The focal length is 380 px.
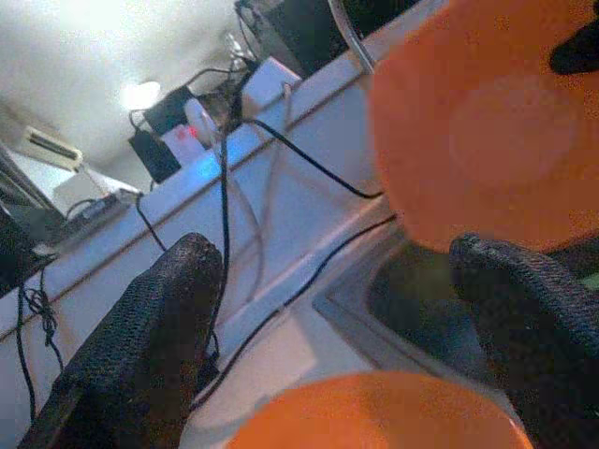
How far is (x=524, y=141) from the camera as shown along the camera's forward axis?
30.7cm

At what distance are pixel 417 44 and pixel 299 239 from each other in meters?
0.300

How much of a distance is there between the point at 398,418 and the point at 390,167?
21.4 centimetres

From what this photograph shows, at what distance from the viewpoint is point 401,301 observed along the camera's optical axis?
0.445 m

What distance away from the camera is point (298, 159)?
1.740 feet

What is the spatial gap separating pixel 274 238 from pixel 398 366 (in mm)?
291

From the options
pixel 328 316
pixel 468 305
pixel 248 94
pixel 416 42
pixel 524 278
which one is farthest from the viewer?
pixel 248 94

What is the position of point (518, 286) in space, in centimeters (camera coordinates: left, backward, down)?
(-4.1, -7.1, 1.2)

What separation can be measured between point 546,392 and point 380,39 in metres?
0.554

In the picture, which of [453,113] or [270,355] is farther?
[270,355]

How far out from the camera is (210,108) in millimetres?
529

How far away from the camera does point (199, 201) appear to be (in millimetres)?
502

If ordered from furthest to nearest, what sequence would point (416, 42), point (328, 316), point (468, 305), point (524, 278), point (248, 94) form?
point (248, 94) > point (328, 316) > point (416, 42) > point (468, 305) > point (524, 278)

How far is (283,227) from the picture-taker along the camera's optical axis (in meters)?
0.536

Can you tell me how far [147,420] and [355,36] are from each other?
526mm

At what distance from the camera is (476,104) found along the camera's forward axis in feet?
1.101

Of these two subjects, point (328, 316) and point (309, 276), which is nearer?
point (328, 316)

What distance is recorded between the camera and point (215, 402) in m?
0.421

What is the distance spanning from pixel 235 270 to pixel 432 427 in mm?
370

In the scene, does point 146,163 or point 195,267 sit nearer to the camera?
point 195,267

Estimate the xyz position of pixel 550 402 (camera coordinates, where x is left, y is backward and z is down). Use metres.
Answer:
(-0.043, -0.064, 0.030)

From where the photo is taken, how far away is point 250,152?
0.508 m

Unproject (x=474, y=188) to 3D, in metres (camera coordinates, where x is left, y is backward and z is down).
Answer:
(-0.152, -0.332, -0.033)
